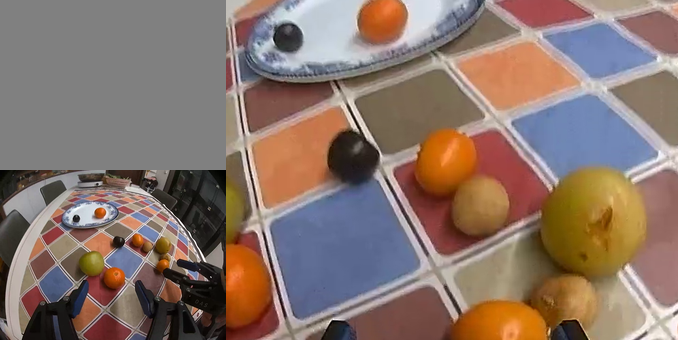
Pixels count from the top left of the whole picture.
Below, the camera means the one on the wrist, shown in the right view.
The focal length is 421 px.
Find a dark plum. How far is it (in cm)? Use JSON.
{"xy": [352, 156], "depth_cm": 21.4}
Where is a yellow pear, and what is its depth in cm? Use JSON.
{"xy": [592, 221], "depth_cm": 15.5}
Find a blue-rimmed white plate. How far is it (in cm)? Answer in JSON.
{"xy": [441, 34], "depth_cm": 28.7}
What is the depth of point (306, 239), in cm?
21.1
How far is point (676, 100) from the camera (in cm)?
25.0
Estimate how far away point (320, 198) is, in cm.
22.6
